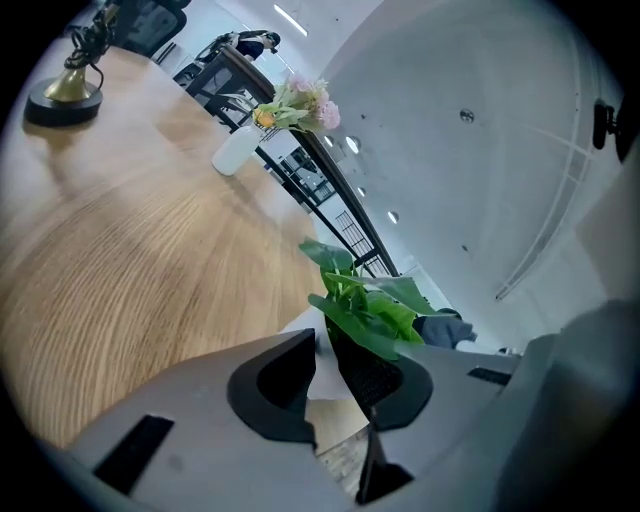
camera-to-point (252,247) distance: 236 mm
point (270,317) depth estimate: 183 mm
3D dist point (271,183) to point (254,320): 518 mm
